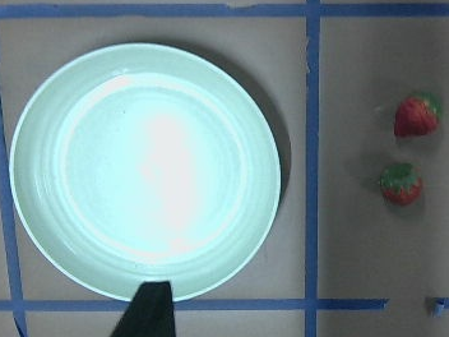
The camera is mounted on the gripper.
Q: The gripper tips — how far from the plate seen at (143, 157)?
[A] 0.32 m
[B] 0.18 m
A: A
